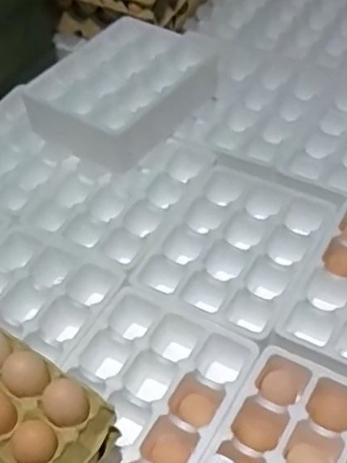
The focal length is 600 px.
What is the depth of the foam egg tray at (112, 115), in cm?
90.6
